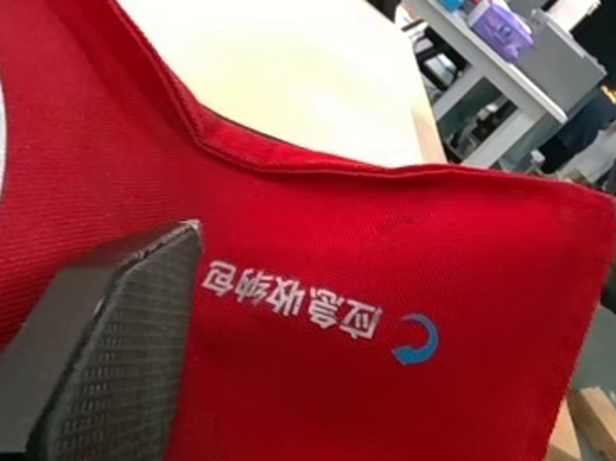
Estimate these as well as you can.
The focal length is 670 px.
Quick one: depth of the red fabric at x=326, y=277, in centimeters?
Around 11.3cm.

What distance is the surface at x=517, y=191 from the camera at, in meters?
Looks like 0.116m.

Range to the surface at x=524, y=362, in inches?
Its depth is about 4.2in.

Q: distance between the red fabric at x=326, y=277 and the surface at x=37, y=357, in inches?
Somewhere around 2.2in.

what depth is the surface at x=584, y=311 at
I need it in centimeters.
Around 10.6cm.

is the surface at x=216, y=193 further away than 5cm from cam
Yes.

